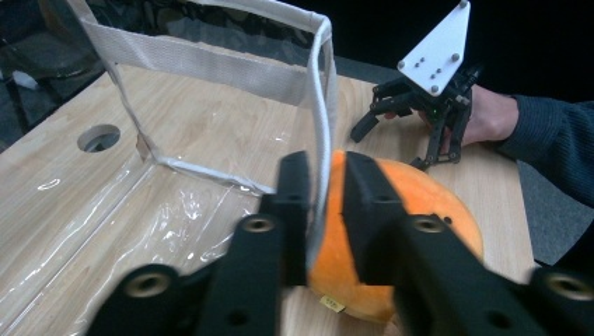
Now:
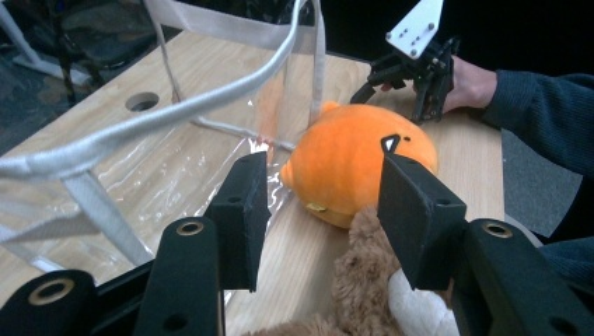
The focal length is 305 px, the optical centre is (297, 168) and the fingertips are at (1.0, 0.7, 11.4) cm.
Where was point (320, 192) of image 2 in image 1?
[337, 287]
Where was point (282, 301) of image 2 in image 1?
out of view
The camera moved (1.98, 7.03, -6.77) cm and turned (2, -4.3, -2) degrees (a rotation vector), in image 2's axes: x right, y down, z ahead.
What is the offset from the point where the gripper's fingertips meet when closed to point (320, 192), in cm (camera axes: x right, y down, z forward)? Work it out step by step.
In image 1: (337, 287)
Lens distortion: small
Corrected for the turn = (337, 287) rotated by (-2, 4.3, 2) degrees = (357, 303)
Disparity in y = 303 - 192 = 111 px
Pixels from centre = 303 - 168 = 135 px
Depth = (focal length * move down - pixels from centre * move ahead) / disparity = (305 * 7.03 - 135 * (-6.77)) / 111 = (2144.15 - (-913.95)) / 111 = 3058.1 / 111 = 27.6 cm
Right of the camera = (x - centre x) * depth / focal length = (320 - 297) * 27.6 / 305 = 2.1 cm
Down from the camera = (y - centre y) * depth / focal length = (192 - 168) * 27.6 / 305 = 2.2 cm
Offset = (right, down, depth) - fingertips = (2.1, 2.2, 27.6) - (1.0, 0.7, 11.4) = (1.1, 1.5, 16.2) cm
Would closing now pinch that exact spot? no
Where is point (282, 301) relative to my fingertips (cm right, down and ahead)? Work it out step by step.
In image 1: out of view, so can't triangulate
Depth by eye ≈ 27.9 cm
Right of the camera = (x - centre x) * depth / focal length = (282 - 297) * 27.9 / 305 = -1.4 cm
Down from the camera = (y - centre y) * depth / focal length = (301 - 168) * 27.9 / 305 = 12.2 cm
Offset = (right, down, depth) - fingertips = (-1.4, 12.2, 27.9) - (1.0, 0.7, 11.4) = (-2.4, 11.5, 16.5) cm
Would closing now pinch that exact spot? no
